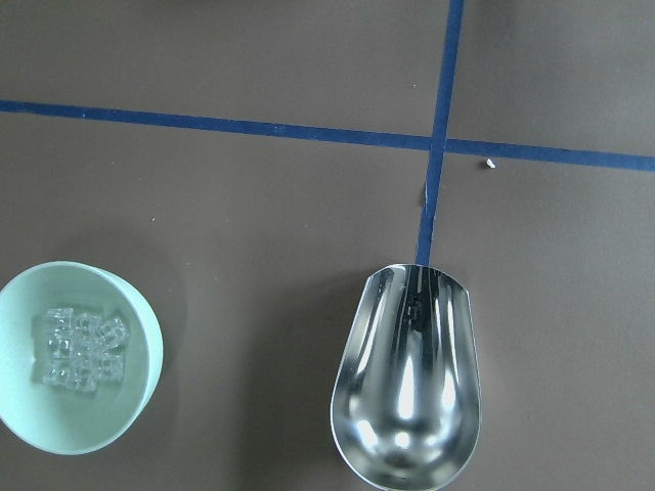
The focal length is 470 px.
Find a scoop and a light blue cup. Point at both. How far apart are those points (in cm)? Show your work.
Scoop: pixel (405, 396), depth: about 32.3 cm
Light blue cup: pixel (57, 419), depth: about 36.4 cm
Difference across the image: about 26.3 cm
Depth difference = 36.4 - 32.3 = 4.1 cm
Total distance = sqrt(difference across the image^2 + depth difference^2) = sqrt(26.3^2 + 4.1^2) = 26.6 cm
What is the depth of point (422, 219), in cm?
34.8
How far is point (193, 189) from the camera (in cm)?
37.6
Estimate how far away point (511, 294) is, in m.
0.339
